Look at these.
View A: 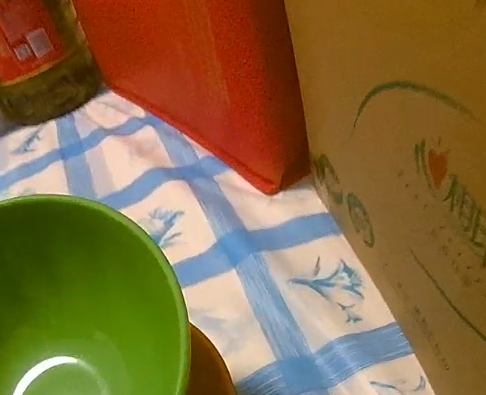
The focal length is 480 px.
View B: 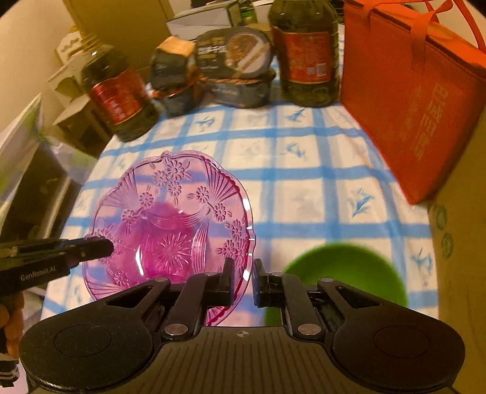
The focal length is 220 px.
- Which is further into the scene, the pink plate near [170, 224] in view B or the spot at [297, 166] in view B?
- the spot at [297, 166] in view B
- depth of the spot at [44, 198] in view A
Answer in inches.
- 6.8 inches
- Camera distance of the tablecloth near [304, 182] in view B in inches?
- 15.5 inches
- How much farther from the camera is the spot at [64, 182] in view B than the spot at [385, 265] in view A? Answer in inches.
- 20.4 inches
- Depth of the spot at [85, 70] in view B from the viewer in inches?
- 15.4 inches
